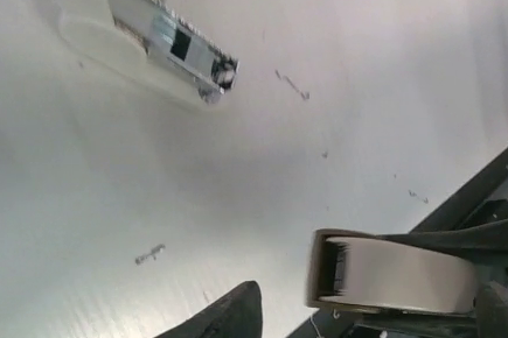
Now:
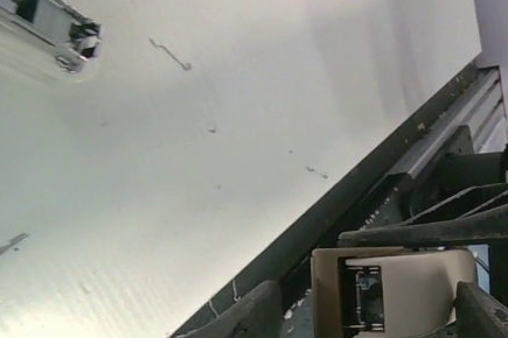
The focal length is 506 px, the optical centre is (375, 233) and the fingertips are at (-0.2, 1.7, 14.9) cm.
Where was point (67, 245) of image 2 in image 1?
[195, 256]
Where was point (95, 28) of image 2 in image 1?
[232, 63]
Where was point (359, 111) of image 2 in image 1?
[460, 137]
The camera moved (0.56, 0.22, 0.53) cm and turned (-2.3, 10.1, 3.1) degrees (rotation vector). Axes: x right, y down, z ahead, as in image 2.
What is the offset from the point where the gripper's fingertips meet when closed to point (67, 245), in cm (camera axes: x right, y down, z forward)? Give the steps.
Match in image 1: (195, 256)
Lens distortion: small, but the shift is too small to rely on once the turn is undone
Estimated depth: about 17.9 cm
Right of the camera = (x - centre x) * depth / focal length = (67 - 375) * 17.9 / 506 = -10.9 cm
Down from the camera = (y - centre y) * depth / focal length = (245 - 233) * 17.9 / 506 = 0.4 cm
From the fingertips = (right, down, depth) - fingertips = (-10.9, 0.4, 17.9) - (-0.2, 1.7, 14.9) = (-10.7, -1.3, 3.0) cm
Would the fingertips close on that exact spot? no
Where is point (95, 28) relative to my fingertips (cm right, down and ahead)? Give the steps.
Match in image 1: (232, 63)
Lens distortion: small, but the shift is too small to rely on once the turn is undone
Estimated depth: about 17.3 cm
Right of the camera: about -9.7 cm
Down from the camera: about -7.1 cm
From the fingertips = (right, down, depth) - fingertips = (-9.7, -7.1, 17.3) - (-0.2, 1.7, 14.9) = (-9.5, -8.8, 2.4) cm
Would the fingertips close on that exact spot? no
